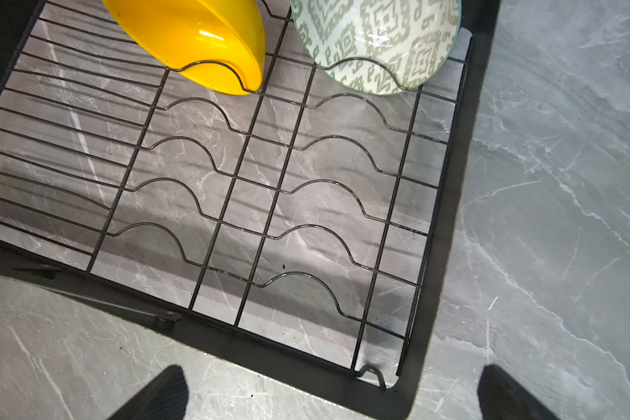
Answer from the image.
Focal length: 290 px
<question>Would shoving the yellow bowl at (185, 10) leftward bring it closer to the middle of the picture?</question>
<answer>no</answer>
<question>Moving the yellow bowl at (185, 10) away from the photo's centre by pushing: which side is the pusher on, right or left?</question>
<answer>right</answer>
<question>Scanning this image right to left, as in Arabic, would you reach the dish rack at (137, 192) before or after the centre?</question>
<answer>after</answer>
